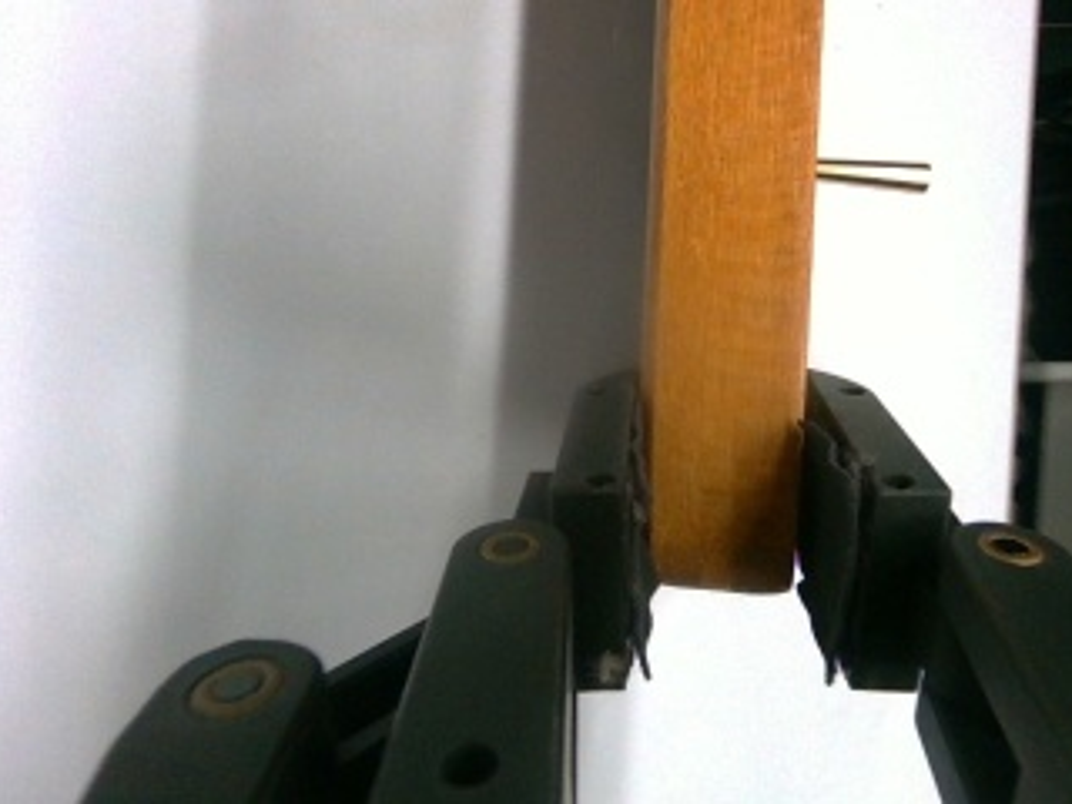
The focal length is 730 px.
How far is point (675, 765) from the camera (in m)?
0.206
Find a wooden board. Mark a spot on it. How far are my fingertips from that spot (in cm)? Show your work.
Where the fingertips would meet: at (702, 457), depth ≈ 11.2 cm
Wooden board: at (738, 45), depth ≈ 9.2 cm
Ahead = object depth − fingertip depth = 9.2 − 11.2 = -2.0 cm
Right of the fingertips ≈ 0.3 cm
Down from the fingertips ≈ -5.4 cm
Straight-line distance = √(ahead² + right² + down²) = √((-2.0)² + 0.3² + (-5.4)²) = 5.8 cm
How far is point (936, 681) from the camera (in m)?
0.074
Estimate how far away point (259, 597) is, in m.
0.127
